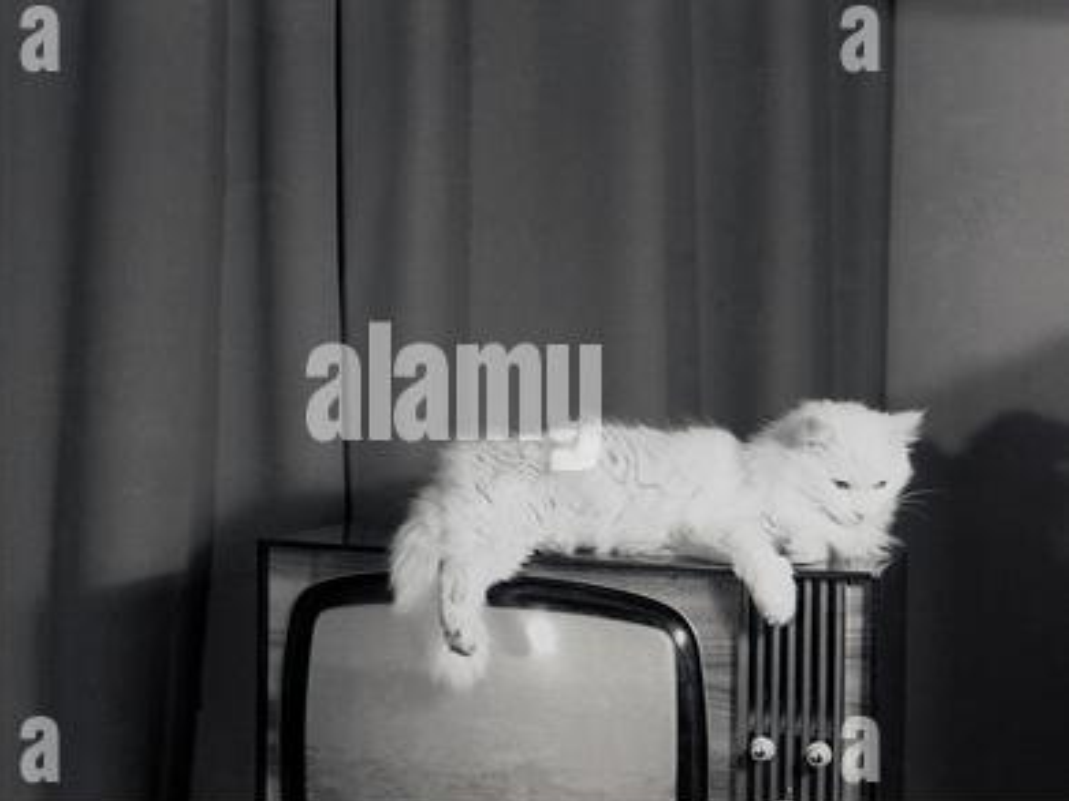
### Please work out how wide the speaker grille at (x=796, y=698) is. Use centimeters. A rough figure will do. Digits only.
10

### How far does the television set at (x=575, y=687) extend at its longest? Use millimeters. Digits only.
646

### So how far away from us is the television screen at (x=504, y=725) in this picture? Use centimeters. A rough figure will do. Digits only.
205

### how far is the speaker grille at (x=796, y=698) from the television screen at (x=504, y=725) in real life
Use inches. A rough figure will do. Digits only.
12

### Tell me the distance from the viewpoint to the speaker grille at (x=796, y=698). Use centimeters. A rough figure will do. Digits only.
196

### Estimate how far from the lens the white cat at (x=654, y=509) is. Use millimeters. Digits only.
2149

